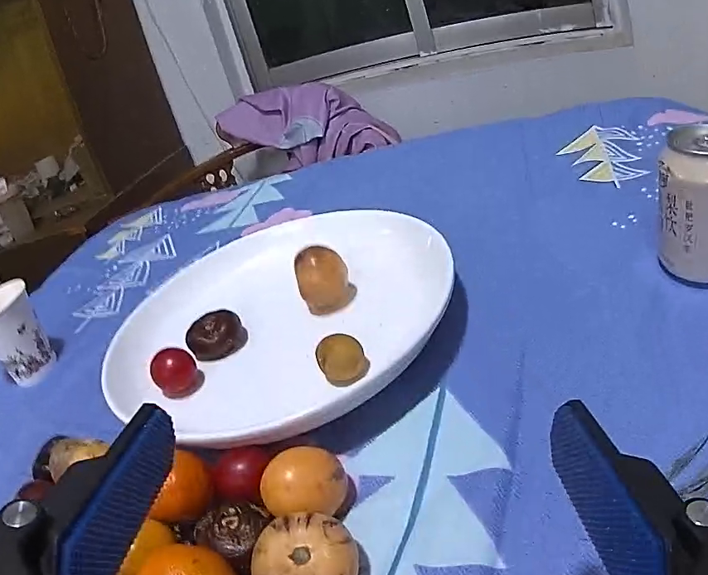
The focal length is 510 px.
Given the point at x=230, y=524 and the point at x=627, y=273, return the one farther from the camera.
Answer:
point at x=627, y=273
Given the point at x=507, y=352 and the point at x=33, y=114, return the one farther from the camera.
Answer:
point at x=33, y=114
Given the point at x=98, y=205 and the point at x=309, y=543, return the one farther from the camera.
Answer:
point at x=98, y=205
Please report the distance between the lens and the point at x=194, y=397. Use inches.
Answer:
12.7
Report the point-to-point distance between the point at x=627, y=273 and the point at x=33, y=114. Use inches.
Answer:
59.5
